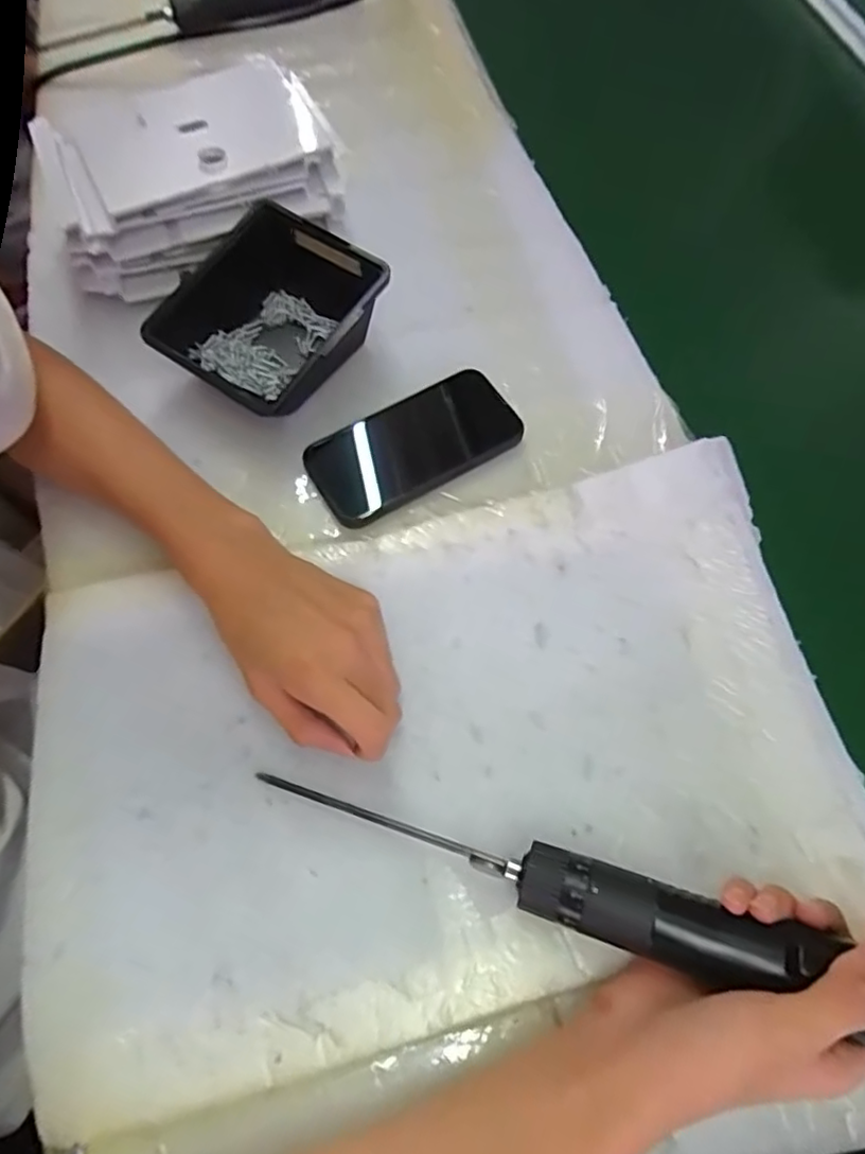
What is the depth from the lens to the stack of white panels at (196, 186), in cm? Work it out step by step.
Opposite edges: (58, 220), (333, 142)
Physical size across the view ≈ 21.7 cm
Size in the image = sqrt((333 - 58)^2 + (220 - 142)^2) = 286 px
Focal length ≈ 640 px
Depth = focal length * physical size / size in the image = 640 * 21.7 / 286 = 48.6 cm
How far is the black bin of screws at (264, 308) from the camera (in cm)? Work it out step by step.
Opposite edges: (326, 229), (221, 392)
Physical size across the view ≈ 13.9 cm
Size in the image = sqrt((326 - 221)^2 + (392 - 229)^2) = 194 px
Depth = focal length * physical size / size in the image = 640 * 13.9 / 194 = 45.9 cm
